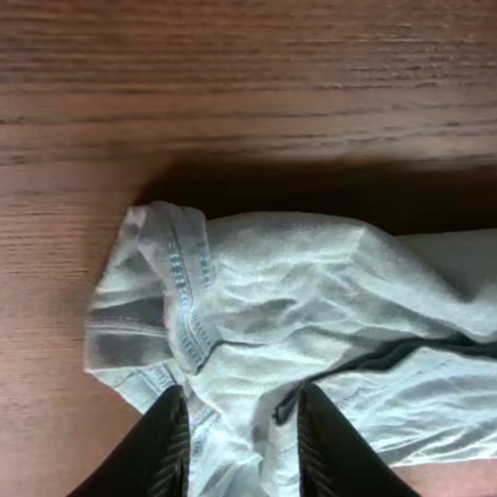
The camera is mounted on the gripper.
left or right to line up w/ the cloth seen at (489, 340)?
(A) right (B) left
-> A
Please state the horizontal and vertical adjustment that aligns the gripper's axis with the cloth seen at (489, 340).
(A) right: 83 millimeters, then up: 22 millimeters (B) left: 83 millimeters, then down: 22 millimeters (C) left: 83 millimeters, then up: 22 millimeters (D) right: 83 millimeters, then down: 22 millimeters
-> D
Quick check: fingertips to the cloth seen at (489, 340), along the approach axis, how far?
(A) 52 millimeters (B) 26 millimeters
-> A
